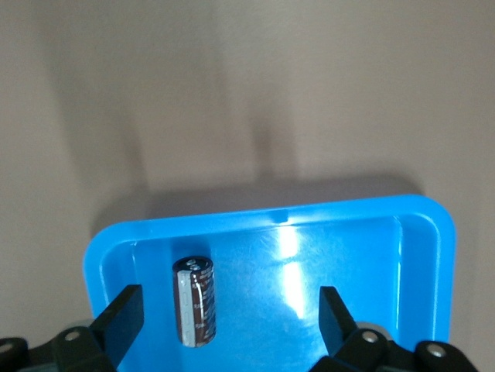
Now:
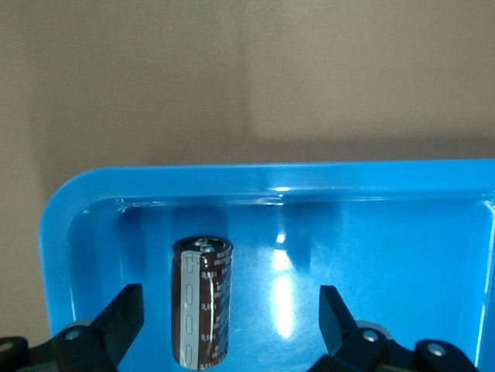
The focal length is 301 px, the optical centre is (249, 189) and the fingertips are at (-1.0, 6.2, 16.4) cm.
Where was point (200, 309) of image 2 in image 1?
[193, 308]
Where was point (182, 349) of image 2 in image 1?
[184, 334]
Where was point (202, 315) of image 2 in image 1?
[195, 311]
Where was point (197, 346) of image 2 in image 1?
[194, 332]
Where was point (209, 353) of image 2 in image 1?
[202, 335]
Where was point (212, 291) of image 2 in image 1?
[200, 295]
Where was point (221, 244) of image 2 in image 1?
[205, 263]
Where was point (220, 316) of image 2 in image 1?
[207, 311]
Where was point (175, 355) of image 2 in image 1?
[179, 338]
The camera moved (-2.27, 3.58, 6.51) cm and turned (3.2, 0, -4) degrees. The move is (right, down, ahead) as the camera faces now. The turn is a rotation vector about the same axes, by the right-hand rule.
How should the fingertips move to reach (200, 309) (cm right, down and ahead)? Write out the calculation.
In image 1: (193, 308)
Lens distortion: small
Corrected for the turn = (193, 308) rotated by (-3.2, 0, 4) degrees = (183, 324)
Shift in x = 183 − 200 = -17 px
Pixels from centre = 183 − 249 = -66 px
Depth = (focal length × move right − pixels from centre × move ahead) ÷ shift = (301 × (-2.27) − (-66) × 6.51) ÷ (-17) = (-683.27 − (-429.66)) ÷ (-17) = -253.61 ÷ (-17) = 14.9 cm
Right of the camera = (x − centre x) × depth ÷ focal length = (200 − 249) × 14.9 ÷ 301 = -2.4 cm
Down from the camera = (y − centre y) × depth ÷ focal length = (309 − 189) × 14.9 ÷ 301 = 5.9 cm
From the fingertips = (right, down, depth) − fingertips = (-2.4, 5.9, 14.9) − (-1.0, 6.2, 16.4) = (-1.4, -0.3, -1.5) cm
Between the fingers? yes
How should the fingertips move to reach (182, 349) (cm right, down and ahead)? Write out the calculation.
In image 1: (184, 334)
Lens distortion: small
Corrected for the turn = (184, 334) rotated by (-3.2, 0, 4) degrees = (171, 350)
Shift in x = 171 − 182 = -11 px
Pixels from centre = 171 − 249 = -78 px
Depth = (focal length × move right − pixels from centre × move ahead) ÷ shift = (301 × (-2.27) − (-78) × 6.51) ÷ (-11) = (-683.27 − (-507.78)) ÷ (-11) = -175.49 ÷ (-11) = 16.0 cm
Right of the camera = (x − centre x) × depth ÷ focal length = (182 − 249) × 16.0 ÷ 301 = -3.6 cm
Down from the camera = (y − centre y) × depth ÷ focal length = (349 − 189) × 16.0 ÷ 301 = 8.5 cm
From the fingertips = (right, down, depth) − fingertips = (-3.6, 8.5, 16.0) − (-1.0, 6.2, 16.4) = (-2.6, 2.3, -0.4) cm
Between the fingers? no
